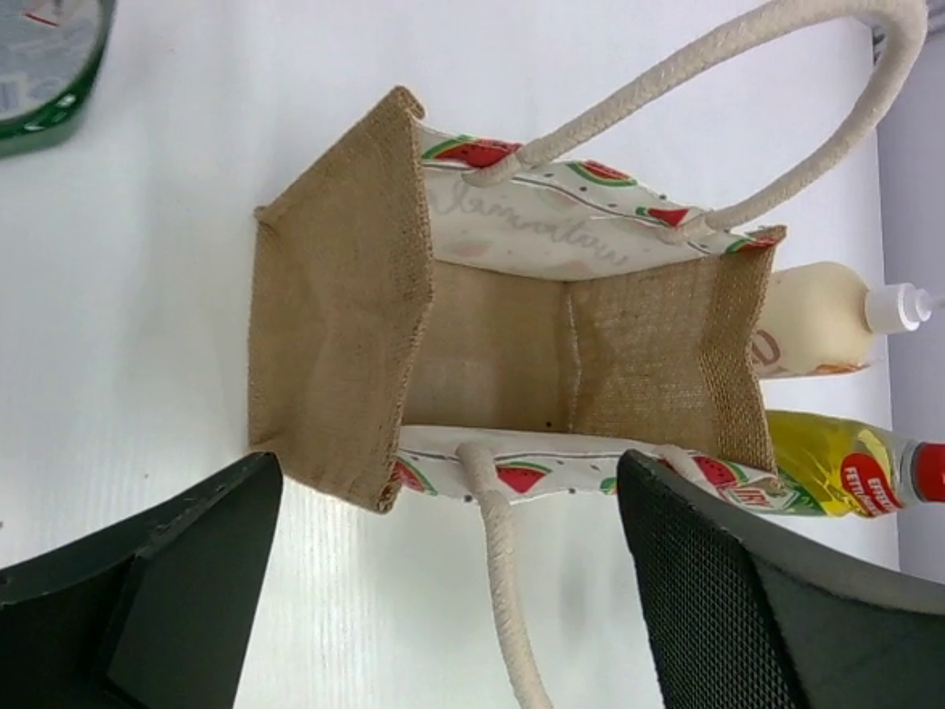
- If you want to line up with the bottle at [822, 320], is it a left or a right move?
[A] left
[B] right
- B
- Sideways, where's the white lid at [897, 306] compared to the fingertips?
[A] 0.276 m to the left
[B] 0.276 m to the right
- B
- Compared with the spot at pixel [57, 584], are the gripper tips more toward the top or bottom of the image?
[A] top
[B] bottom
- A
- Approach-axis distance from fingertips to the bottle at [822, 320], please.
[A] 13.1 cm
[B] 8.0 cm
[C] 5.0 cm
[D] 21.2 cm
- D
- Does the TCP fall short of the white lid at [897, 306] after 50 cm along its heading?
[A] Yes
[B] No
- B
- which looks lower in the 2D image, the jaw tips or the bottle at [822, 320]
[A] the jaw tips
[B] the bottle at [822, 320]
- A
